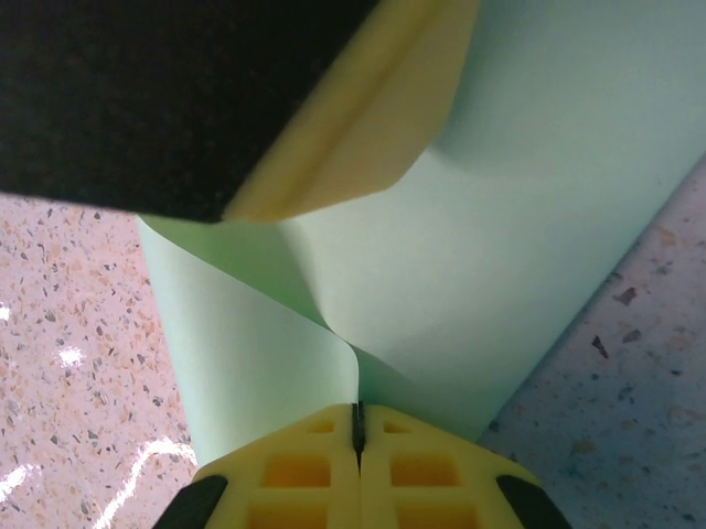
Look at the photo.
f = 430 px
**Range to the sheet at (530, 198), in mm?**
78mm.

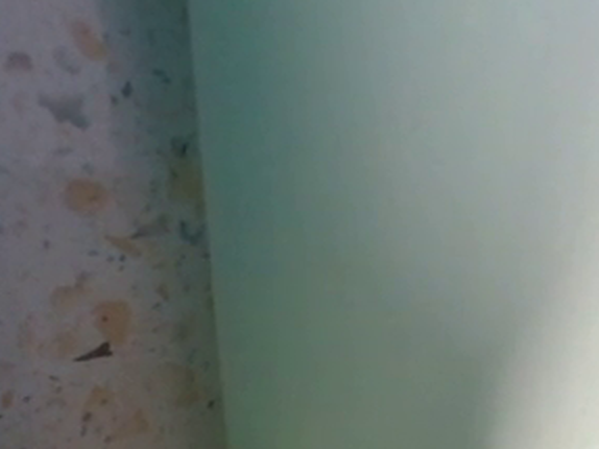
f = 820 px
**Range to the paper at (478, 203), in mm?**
81mm.

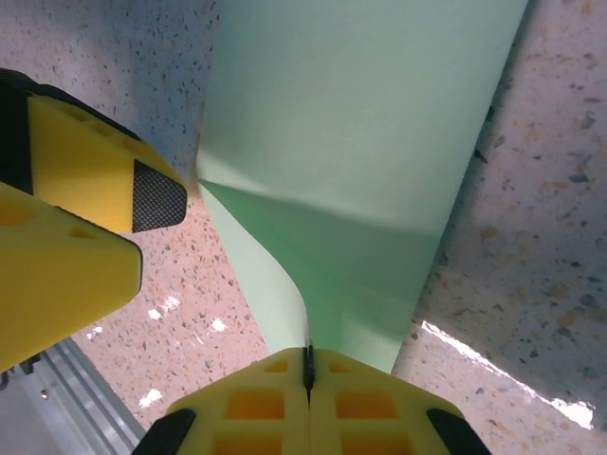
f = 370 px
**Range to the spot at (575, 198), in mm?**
82mm.

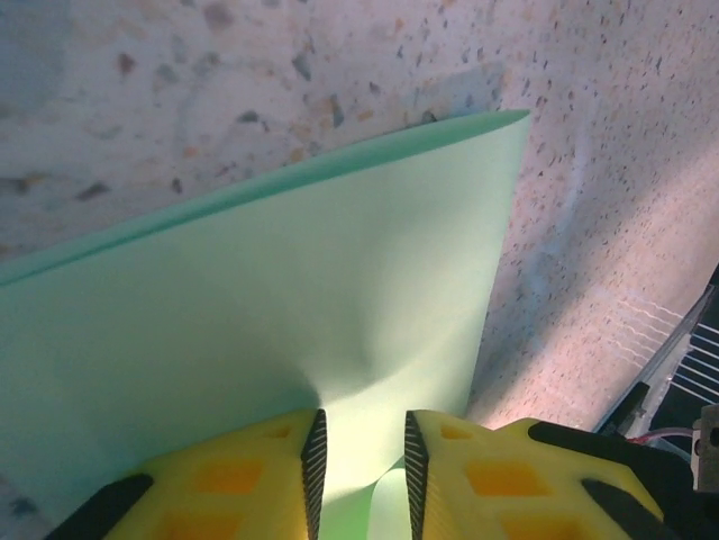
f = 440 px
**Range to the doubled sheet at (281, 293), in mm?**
70mm.

